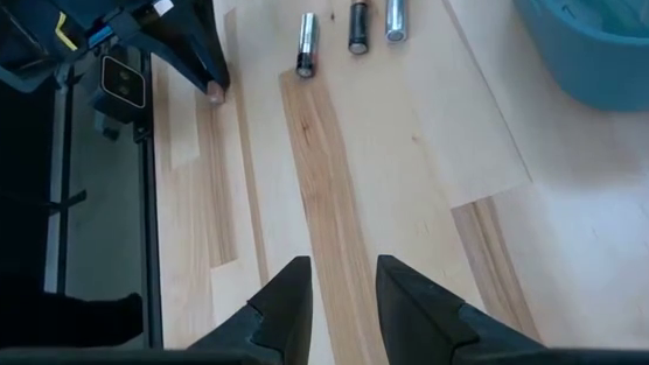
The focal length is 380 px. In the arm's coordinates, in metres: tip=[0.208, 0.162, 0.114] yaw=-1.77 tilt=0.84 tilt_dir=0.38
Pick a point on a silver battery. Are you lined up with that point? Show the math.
Silver battery: pixel (397, 30)
Where the gripper would land if it went straight down: (437, 301)
Offset right in the image: about -0.005 m
Offset up in the image: about 0.178 m
Image right, in the arm's axes = (cos(yaw), sin(yaw)) = (cos(-1.77), sin(-1.77)) = (-0.198, -0.980)
Image up, in the arm's axes = (-sin(yaw), cos(yaw)) = (0.980, -0.198)
Move = offset right * image right + offset up * image up = -0.005 * (-0.198, -0.980) + 0.178 * (0.980, -0.198) = (0.175, -0.030) m
Goal = tip + move = (0.208, 0.162) + (0.175, -0.030) = (0.383, 0.132) m
Distance to move = sqrt(0.175^2 + (-0.030)^2) = 0.178 m
Lined up (within 0.02 m)? 0.178 >= 0.02, so no
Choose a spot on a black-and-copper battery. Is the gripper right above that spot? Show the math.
Black-and-copper battery: pixel (308, 26)
Where the gripper would land if it went straight down: (437, 301)
Offset right in the image: about -0.074 m
Offset up in the image: about 0.214 m
Image right, in the arm's axes = (cos(yaw), sin(yaw)) = (cos(-1.77), sin(-1.77)) = (-0.198, -0.980)
Image up, in the arm's axes = (-sin(yaw), cos(yaw)) = (0.980, -0.198)
Move = offset right * image right + offset up * image up = -0.074 * (-0.198, -0.980) + 0.214 * (0.980, -0.198) = (0.224, 0.030) m
Goal = tip + move = (0.208, 0.162) + (0.224, 0.030) = (0.432, 0.192) m
Distance to move = sqrt(0.224^2 + 0.030^2) = 0.226 m
Lined up (within 0.02 m)? 0.226 >= 0.02, so no
